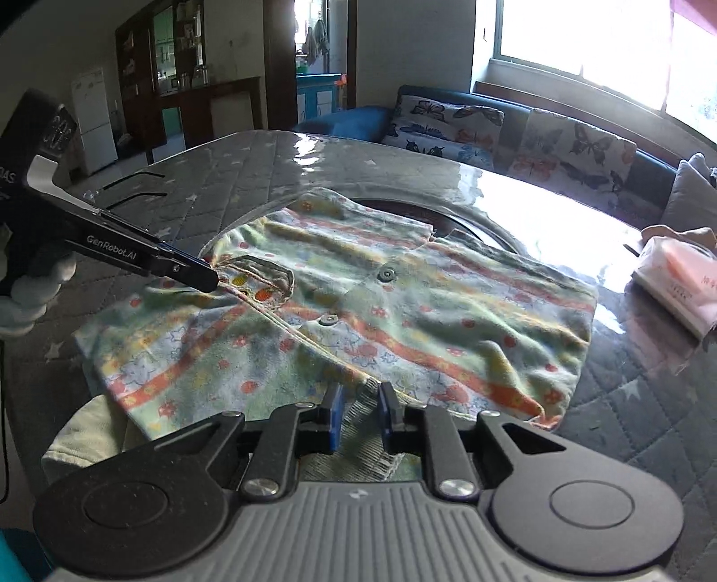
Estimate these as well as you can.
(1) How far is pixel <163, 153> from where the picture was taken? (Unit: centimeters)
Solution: approx. 312.8 centimeters
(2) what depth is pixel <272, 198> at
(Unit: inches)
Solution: approx. 15.6 inches
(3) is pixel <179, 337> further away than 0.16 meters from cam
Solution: yes
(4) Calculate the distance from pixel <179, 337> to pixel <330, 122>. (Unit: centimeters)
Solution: approx. 148.1 centimeters
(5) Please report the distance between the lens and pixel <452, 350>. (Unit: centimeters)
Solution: approx. 21.5 centimeters
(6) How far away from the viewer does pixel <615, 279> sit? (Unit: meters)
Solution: approx. 0.289 meters
